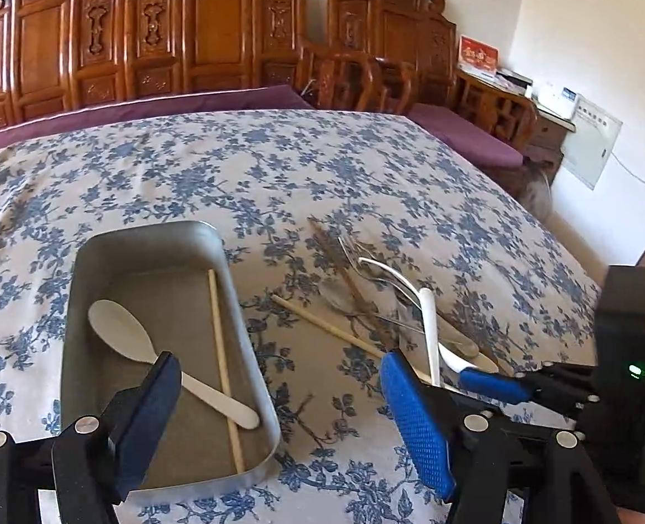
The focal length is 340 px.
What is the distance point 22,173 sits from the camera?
386 mm

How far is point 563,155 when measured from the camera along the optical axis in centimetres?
151.5

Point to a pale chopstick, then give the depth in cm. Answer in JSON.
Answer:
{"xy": [222, 351], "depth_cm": 24.5}

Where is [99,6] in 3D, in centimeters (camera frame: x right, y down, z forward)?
(-78.2, -96.6, 79.1)

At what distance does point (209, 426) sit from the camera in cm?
20.2

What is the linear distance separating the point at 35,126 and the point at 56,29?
0.408 m

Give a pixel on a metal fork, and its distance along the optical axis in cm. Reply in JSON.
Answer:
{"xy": [354, 251], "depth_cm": 37.1}

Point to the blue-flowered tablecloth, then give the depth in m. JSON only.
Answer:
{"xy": [171, 167], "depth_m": 0.445}

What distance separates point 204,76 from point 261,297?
1.162m

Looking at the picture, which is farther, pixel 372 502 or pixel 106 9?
pixel 106 9

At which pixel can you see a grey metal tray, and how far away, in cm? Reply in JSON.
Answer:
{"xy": [82, 290], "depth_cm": 21.7}

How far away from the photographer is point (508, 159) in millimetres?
1126

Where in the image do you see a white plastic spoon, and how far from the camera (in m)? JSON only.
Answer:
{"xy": [430, 328], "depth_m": 0.274}

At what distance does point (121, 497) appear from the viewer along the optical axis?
0.056m

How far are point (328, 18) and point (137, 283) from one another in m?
1.397

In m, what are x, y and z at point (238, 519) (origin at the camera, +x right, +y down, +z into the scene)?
(-0.047, 0.158, 0.161)

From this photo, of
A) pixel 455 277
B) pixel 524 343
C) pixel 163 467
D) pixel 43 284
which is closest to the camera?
pixel 163 467

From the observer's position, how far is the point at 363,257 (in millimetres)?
353

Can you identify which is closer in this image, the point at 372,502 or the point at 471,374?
the point at 372,502

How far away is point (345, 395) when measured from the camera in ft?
0.797

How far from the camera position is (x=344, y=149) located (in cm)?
58.2

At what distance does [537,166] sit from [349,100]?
4.063 feet
